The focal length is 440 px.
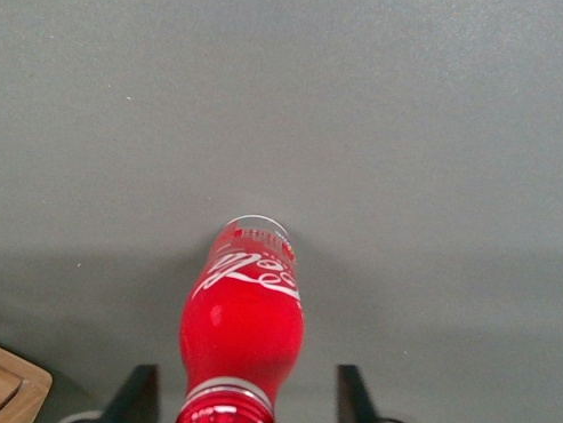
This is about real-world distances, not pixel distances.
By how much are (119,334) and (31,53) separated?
0.186 meters

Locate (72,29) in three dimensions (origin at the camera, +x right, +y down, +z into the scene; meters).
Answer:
(-0.122, -0.106, 0.257)

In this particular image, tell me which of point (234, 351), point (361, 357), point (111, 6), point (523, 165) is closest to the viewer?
point (234, 351)

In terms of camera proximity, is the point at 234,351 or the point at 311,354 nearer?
the point at 234,351

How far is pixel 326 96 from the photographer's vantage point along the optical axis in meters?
0.272

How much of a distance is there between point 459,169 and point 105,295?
24.6cm

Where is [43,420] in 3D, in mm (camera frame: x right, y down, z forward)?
(-173, 152, 306)

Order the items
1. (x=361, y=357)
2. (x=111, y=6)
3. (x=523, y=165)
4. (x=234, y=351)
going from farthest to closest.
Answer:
1. (x=361, y=357)
2. (x=523, y=165)
3. (x=111, y=6)
4. (x=234, y=351)

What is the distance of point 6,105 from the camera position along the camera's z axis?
10.37 inches

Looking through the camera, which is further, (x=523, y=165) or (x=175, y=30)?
(x=523, y=165)

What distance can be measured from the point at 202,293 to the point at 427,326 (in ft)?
0.656

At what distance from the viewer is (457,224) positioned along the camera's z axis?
29.2 centimetres

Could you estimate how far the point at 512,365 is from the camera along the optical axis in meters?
0.315

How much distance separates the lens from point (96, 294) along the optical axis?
0.289 meters

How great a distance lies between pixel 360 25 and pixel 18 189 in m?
0.233

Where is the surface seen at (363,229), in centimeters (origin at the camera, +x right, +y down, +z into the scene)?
(5.4, 1.2, 29.0)

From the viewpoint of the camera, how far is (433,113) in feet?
0.909

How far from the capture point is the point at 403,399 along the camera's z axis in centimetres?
31.6

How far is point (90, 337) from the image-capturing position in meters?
0.295

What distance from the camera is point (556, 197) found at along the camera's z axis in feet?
0.957

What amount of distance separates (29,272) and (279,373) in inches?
8.56

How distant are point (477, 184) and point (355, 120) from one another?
0.090m

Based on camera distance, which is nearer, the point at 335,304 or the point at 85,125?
the point at 85,125
